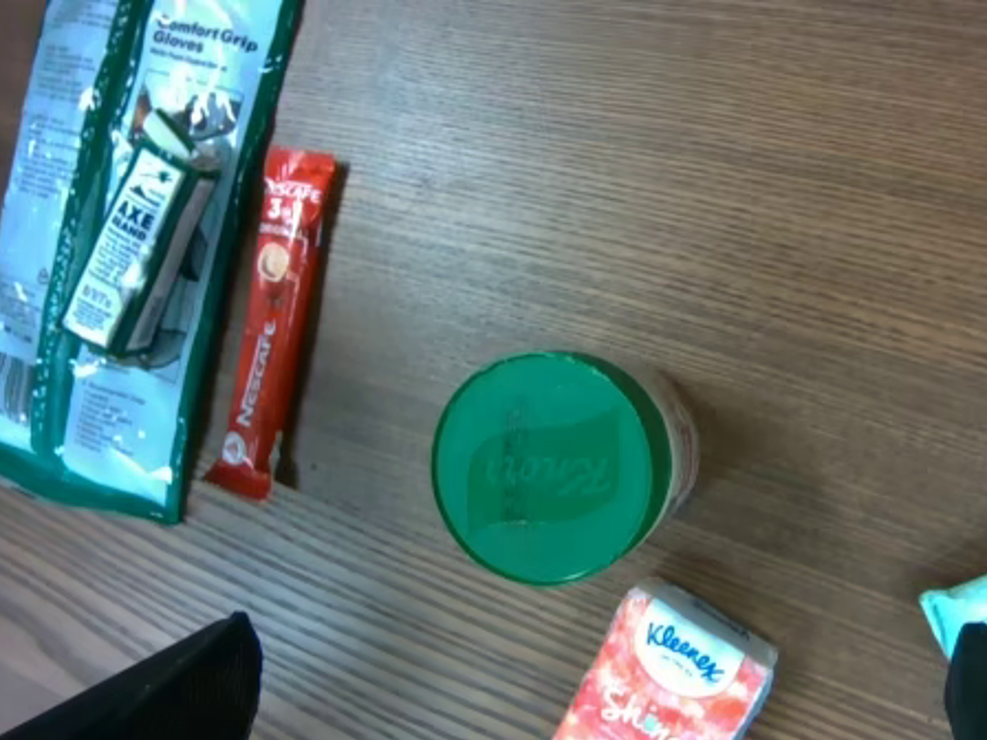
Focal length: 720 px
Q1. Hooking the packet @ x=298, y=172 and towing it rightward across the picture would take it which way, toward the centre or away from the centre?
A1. Toward the centre.

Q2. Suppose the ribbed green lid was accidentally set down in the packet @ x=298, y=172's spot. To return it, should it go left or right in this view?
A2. Right.

